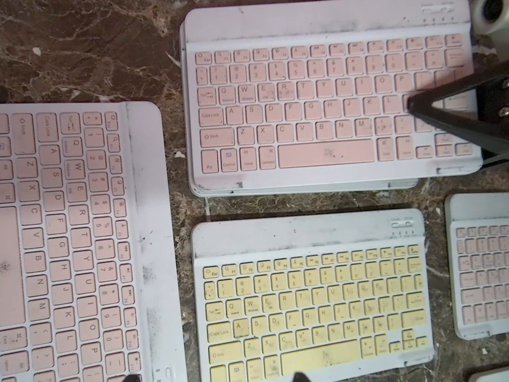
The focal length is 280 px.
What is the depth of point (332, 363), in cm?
26.6
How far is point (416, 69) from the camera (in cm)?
25.7
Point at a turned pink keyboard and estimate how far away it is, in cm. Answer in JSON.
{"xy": [306, 105], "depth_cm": 26.0}
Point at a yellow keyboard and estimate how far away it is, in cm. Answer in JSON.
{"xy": [292, 311], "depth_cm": 26.1}
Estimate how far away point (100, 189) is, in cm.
22.3
